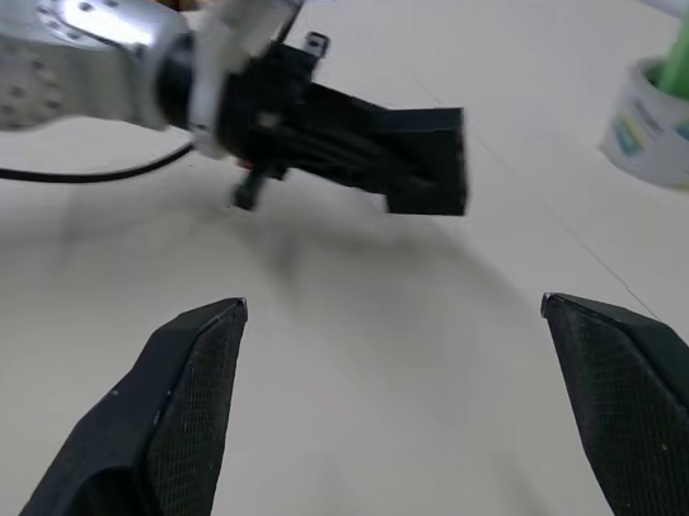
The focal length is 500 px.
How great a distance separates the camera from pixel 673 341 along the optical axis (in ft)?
0.242

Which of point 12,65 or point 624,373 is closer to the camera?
point 624,373

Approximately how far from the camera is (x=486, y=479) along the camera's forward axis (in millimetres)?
198

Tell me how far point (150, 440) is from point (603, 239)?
1.067 ft

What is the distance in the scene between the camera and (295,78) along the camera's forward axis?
0.222m

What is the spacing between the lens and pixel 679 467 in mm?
62

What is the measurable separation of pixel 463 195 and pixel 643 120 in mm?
188

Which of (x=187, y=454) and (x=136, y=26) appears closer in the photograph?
(x=187, y=454)

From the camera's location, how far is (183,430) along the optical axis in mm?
68

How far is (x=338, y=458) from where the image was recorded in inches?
8.06

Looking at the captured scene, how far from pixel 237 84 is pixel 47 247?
0.155 metres

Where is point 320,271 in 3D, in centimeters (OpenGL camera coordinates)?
(-1.3, -0.7, -27.7)

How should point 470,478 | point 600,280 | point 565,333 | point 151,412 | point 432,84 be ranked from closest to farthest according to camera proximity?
point 151,412 → point 565,333 → point 470,478 → point 600,280 → point 432,84

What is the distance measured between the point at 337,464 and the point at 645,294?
0.208m

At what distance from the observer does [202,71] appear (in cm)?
22.0

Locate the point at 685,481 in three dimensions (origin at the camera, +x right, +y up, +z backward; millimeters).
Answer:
(42, -28, -61)

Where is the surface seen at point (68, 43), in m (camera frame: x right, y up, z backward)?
(-0.123, 0.096, -0.223)

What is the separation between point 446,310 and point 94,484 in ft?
0.737

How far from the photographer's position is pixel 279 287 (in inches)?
10.54

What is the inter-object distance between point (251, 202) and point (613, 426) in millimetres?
206

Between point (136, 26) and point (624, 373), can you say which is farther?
point (136, 26)

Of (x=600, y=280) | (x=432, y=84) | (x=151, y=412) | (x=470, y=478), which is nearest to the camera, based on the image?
(x=151, y=412)

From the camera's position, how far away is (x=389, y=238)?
0.299m
